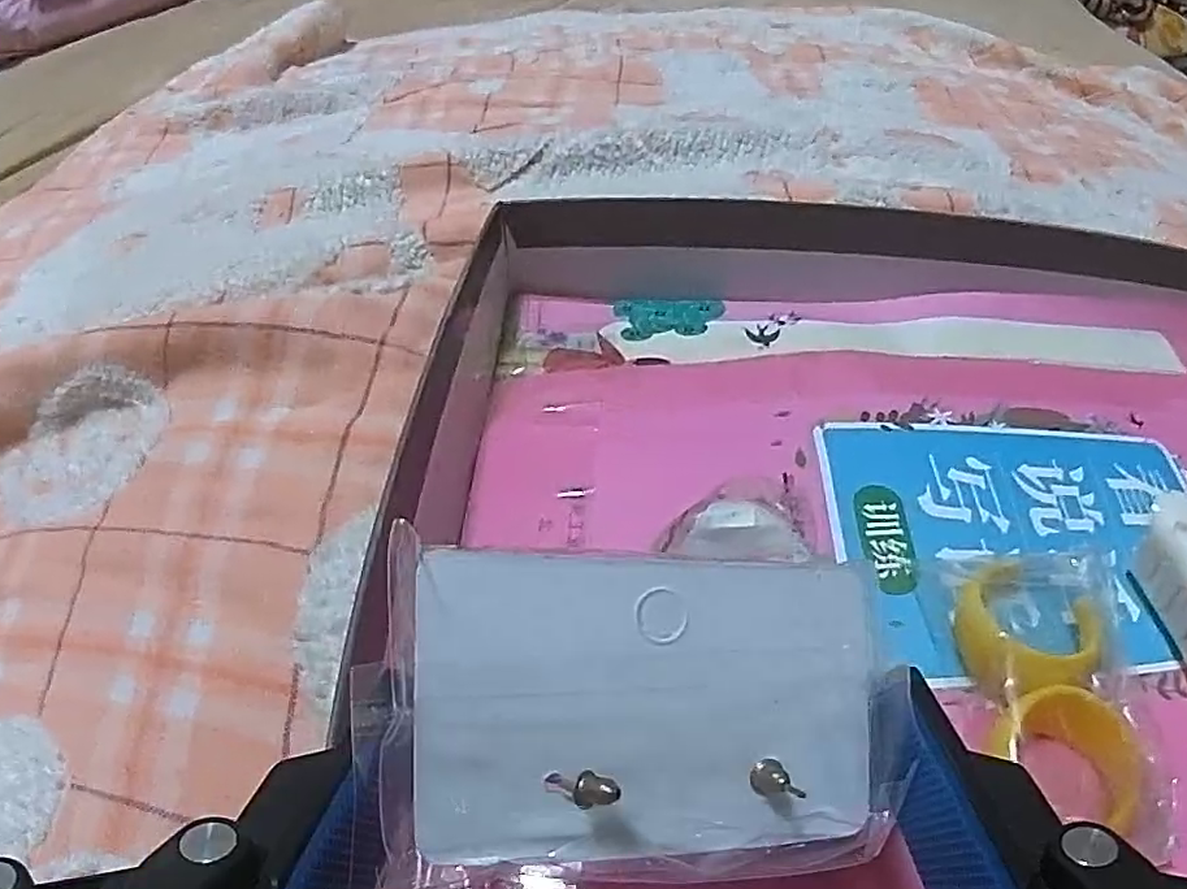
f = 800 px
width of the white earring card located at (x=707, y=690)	3.9 centimetres
